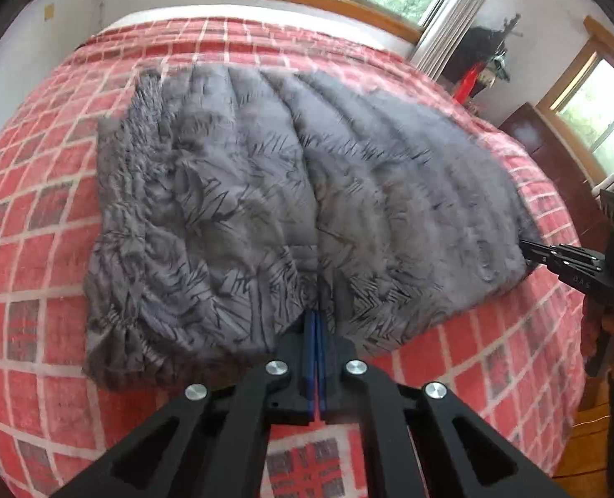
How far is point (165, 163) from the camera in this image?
0.113 metres

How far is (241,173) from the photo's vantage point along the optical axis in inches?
4.48

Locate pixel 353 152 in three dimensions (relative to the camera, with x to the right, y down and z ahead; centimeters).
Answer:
(2.6, -5.5, 13.8)

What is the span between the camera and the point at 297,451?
10.4 centimetres

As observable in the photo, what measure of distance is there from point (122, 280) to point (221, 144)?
8.2 centimetres

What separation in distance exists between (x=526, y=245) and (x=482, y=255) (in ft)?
0.378

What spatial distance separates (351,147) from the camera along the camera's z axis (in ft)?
0.458

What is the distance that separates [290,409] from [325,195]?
0.095 metres

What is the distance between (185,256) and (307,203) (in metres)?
0.060

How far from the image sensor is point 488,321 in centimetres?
18.7

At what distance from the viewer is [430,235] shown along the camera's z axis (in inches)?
5.10

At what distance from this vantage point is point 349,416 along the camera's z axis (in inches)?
2.48

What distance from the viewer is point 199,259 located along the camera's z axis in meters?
0.101

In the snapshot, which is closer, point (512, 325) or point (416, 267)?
point (416, 267)

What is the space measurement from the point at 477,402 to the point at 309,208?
0.648ft

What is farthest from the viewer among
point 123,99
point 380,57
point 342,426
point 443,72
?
point 443,72

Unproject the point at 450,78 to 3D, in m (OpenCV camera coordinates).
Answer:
(1.292, -1.580, 1.672)

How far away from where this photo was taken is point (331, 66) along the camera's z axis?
1.190 ft

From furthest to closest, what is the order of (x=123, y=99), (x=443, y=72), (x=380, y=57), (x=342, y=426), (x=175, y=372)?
(x=443, y=72)
(x=380, y=57)
(x=123, y=99)
(x=342, y=426)
(x=175, y=372)

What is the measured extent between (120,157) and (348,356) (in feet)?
0.502

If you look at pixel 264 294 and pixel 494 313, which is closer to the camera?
pixel 264 294

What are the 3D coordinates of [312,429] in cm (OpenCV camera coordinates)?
(0.2, 9.7, 11.3)

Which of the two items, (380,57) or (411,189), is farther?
(380,57)
